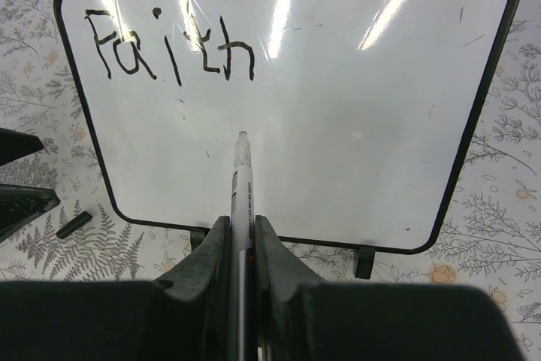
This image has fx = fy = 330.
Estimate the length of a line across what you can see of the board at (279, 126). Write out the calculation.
True size ≈ 29.6 cm
Edge pixels: (89, 126), (474, 126)
Size in the image = 474 - 89 = 385 px
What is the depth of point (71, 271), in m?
0.351
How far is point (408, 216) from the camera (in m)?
0.257
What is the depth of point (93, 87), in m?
0.261
